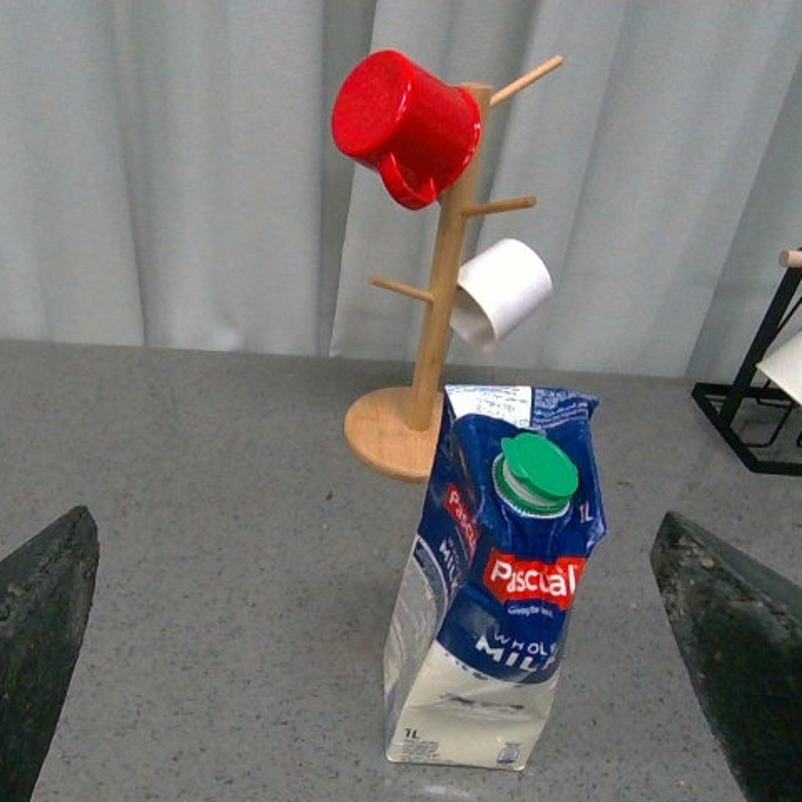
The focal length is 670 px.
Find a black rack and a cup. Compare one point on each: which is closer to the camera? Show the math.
Black rack: pixel (794, 455), depth ≈ 60.5 cm
Cup: pixel (406, 124), depth ≈ 38.5 cm
Depths: 38.5 < 60.5
Answer: cup
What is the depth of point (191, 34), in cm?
55.0
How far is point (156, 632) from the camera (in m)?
0.410
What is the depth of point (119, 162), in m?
0.604
